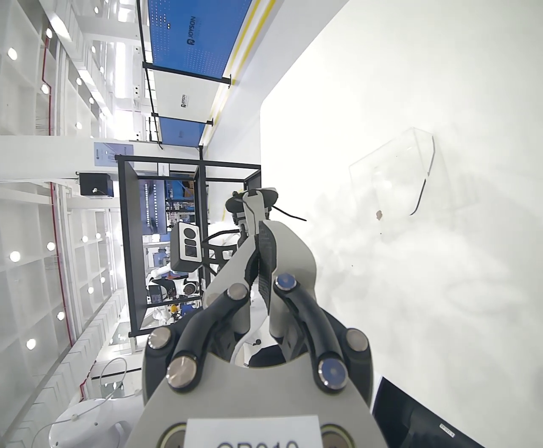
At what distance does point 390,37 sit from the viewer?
0.836 ft

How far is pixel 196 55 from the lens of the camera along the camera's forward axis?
7.496 ft

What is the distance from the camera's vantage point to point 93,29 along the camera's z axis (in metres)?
3.317

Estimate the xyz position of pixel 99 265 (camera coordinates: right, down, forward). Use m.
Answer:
(-3.755, 1.021, 4.573)

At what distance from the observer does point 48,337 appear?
10.098 feet

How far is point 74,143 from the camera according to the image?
317.1 centimetres

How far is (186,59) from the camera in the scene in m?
2.331

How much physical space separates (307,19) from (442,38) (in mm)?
1635

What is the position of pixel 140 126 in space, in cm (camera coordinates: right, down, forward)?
(-284.7, -215.0, 457.6)

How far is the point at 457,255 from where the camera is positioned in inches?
8.18

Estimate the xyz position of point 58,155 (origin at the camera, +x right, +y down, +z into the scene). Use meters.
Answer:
(-3.159, -1.012, 2.949)

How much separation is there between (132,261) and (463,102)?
1024mm

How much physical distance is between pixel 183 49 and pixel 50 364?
502.2 cm

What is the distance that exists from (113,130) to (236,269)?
236.30 inches

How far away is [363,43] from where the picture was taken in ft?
0.972

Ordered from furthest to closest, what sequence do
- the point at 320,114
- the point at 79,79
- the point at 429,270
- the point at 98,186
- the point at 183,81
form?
the point at 79,79 > the point at 98,186 > the point at 183,81 > the point at 320,114 > the point at 429,270

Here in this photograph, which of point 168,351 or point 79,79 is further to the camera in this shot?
point 79,79

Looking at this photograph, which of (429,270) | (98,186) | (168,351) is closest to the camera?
(168,351)

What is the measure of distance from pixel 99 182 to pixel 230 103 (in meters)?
2.634

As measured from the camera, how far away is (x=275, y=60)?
1.739 meters

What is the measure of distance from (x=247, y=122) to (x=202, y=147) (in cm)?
244.5

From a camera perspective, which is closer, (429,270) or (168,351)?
(168,351)

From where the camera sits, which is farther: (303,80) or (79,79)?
(79,79)
